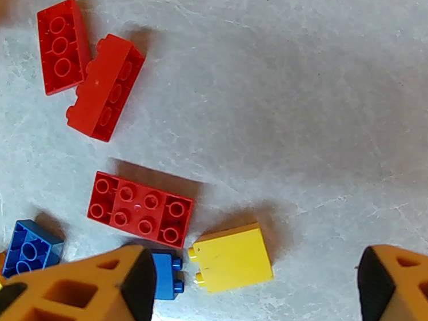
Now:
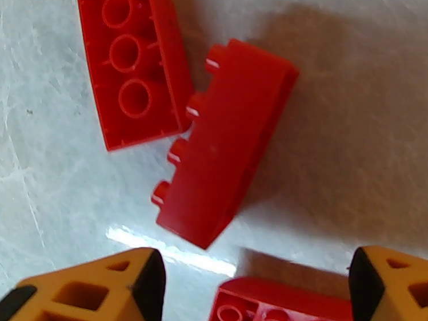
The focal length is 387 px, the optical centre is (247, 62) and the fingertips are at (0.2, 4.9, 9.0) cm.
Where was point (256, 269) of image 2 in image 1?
[120, 171]
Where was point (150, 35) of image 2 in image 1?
[72, 38]
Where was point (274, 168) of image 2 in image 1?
[131, 110]
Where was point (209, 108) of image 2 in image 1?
[96, 65]
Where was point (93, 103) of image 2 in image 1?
[40, 74]
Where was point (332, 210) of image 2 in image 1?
[162, 133]
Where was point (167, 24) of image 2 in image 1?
[81, 33]
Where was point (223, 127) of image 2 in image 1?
[102, 72]
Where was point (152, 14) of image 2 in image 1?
[74, 26]
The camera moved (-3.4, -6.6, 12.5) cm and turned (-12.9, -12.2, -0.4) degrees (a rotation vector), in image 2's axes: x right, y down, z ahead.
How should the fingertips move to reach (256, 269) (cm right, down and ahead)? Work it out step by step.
Match in image 1: (120, 171)
Lens distortion: small
Without the rotation = (120, 171) rotated by (12.9, 12.2, 0.4) degrees = (209, 78)
Parallax in y = 78 − 269 = -191 px
Pixels from centre = 78 − 62 = 16 px
Depth = (focal length × move down − pixels from centre × move ahead) ÷ parallax = (387 × (-6.6) − 16 × 12.5) ÷ (-191) = (-2554.2 − 200) ÷ (-191) = -2754.2 ÷ (-191) = 14.4 cm
Right of the camera ≈ 0.4 cm
Down from the camera ≈ 8.6 cm
From the fingertips = (right, down, depth) − fingertips = (0.4, 8.6, 14.4) − (0.2, 4.9, 9.0) = (0.2, 3.7, 5.4) cm
Between the fingers? no
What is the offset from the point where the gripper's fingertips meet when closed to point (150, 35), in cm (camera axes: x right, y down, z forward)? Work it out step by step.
Match in image 1: (72, 38)
Lens distortion: small
Without the rotation = (72, 38) rotated by (12.9, 12.2, 0.4) degrees = (160, -49)
Parallax in y = -49 − 35 = -84 px
Pixels from centre = -49 − 62 = -111 px
Depth = (focal length × move down − pixels from centre × move ahead) ÷ parallax = (387 × (-6.6) − (-111) × 12.5) ÷ (-84) = (-2554.2 − (-1387.5)) ÷ (-84) = -1166.7 ÷ (-84) = 13.9 cm
Right of the camera = (x − centre x) × depth ÷ focal length = (150 − 247) × 13.9 ÷ 387 = -3.5 cm
Down from the camera = (y − centre y) × depth ÷ focal length = (35 − 62) × 13.9 ÷ 387 = -1.0 cm
From the fingertips = (right, down, depth) − fingertips = (-3.5, -1.0, 13.9) − (0.2, 4.9, 9.0) = (-3.7, -5.9, 4.9) cm
Between the fingers? no
